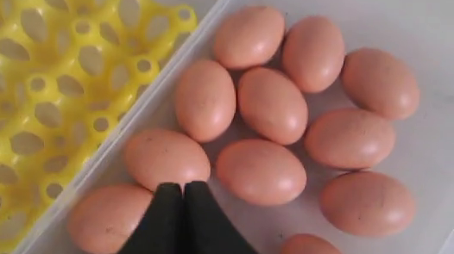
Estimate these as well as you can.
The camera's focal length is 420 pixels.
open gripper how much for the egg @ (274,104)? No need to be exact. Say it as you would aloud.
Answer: five centimetres
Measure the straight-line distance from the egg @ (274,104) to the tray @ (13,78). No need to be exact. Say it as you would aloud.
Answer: seventeen centimetres
